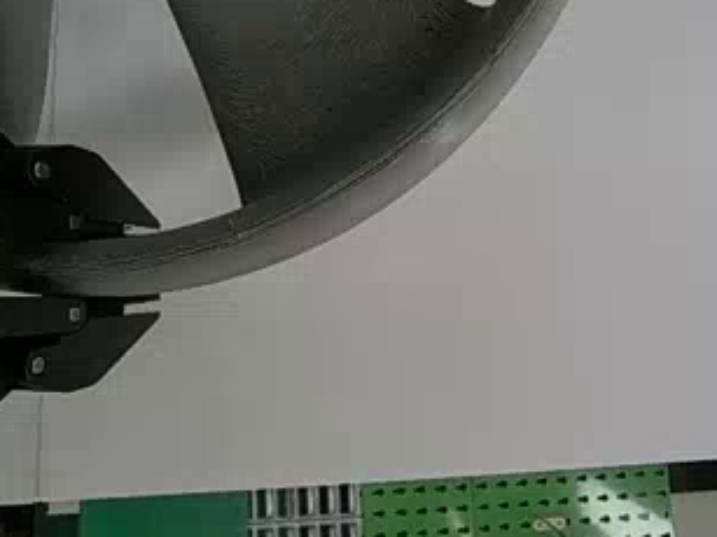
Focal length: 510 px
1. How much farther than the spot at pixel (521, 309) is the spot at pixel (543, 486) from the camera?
Around 82.9 cm deeper.
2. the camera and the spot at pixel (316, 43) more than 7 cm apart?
yes
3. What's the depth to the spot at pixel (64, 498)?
Estimated at 33.1 cm.
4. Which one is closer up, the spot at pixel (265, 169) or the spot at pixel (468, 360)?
The spot at pixel (265, 169) is nearer.
